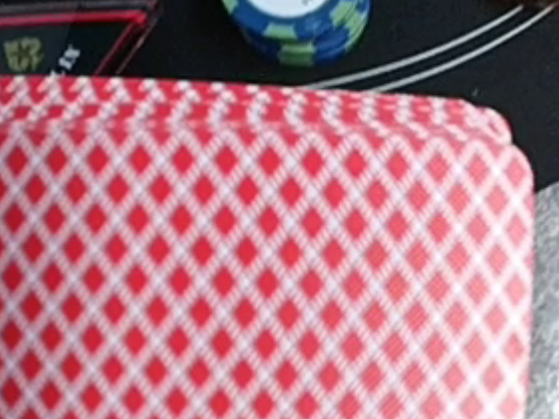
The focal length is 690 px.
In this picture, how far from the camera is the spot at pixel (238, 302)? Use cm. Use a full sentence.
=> In this image, the depth of the spot at pixel (238, 302) is roughly 6.0 centimeters.
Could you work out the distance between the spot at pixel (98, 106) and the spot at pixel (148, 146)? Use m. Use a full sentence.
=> Measured point to point, the spot at pixel (98, 106) and the spot at pixel (148, 146) are 0.010 meters apart.
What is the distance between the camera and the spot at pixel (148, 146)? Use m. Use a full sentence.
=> The distance from the camera to the spot at pixel (148, 146) is 0.061 meters.
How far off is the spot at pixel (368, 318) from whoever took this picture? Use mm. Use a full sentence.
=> The estimated depth of the spot at pixel (368, 318) from the camera is 61 millimeters.
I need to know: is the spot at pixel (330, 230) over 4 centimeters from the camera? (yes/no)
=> Yes.
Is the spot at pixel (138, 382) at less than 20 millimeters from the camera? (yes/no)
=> No.
